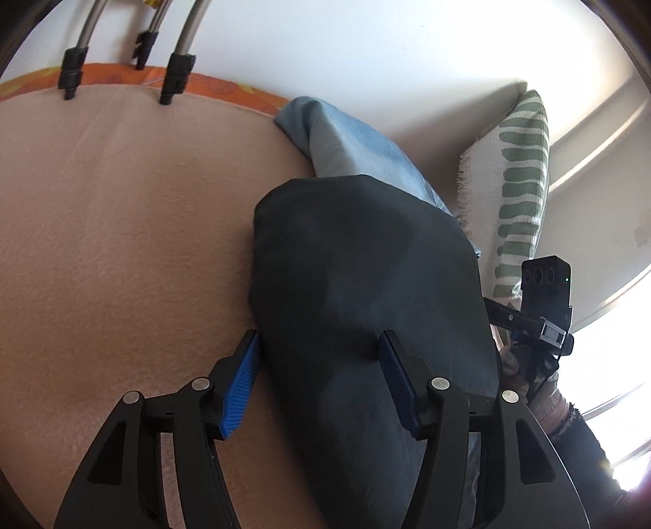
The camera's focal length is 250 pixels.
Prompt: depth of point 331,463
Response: 84 mm

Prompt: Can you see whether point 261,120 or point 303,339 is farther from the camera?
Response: point 261,120

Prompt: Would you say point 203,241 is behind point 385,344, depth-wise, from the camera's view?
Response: yes

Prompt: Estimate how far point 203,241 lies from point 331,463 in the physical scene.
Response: 128 mm

